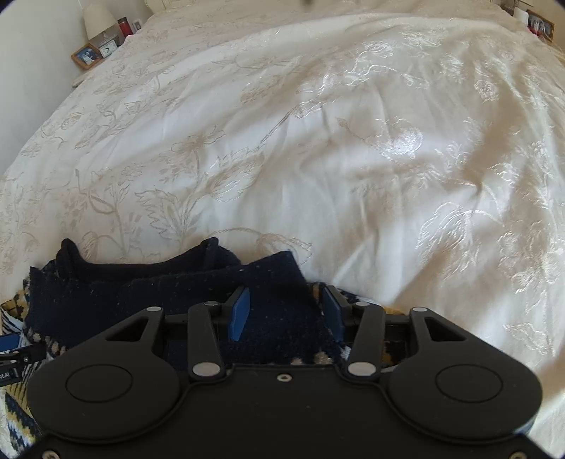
Question: Using depth, how far is point (107, 282) from the small clock at (107, 47)?
Answer: 1422 millimetres

Question: Okay, how far behind the sweater at (177, 292) does the small clock at (107, 47) sit?
Answer: 717 millimetres

Question: delta depth the cream bedspread at (318, 140) vs point (208, 317)?
Answer: 120 millimetres

Question: What is the distance between the camera and point (269, 62)?
Answer: 322 millimetres

Question: Which one is closer to the lens, point (335, 89) or point (115, 254), in this image?
Answer: point (115, 254)

Question: how far apart the cream bedspread at (318, 140) and the sweater at (177, 292)
Answer: 156 millimetres

